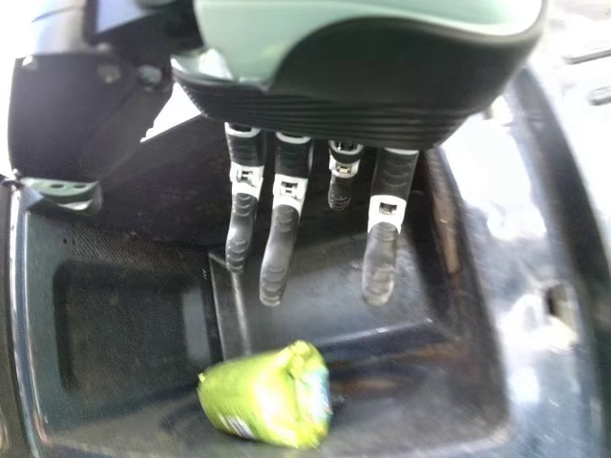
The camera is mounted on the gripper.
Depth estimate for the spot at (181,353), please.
about 37.2 cm
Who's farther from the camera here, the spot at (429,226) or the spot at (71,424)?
the spot at (429,226)
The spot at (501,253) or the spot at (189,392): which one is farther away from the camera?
the spot at (189,392)
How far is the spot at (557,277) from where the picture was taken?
about 12.0 cm
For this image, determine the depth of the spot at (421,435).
about 13.2 cm
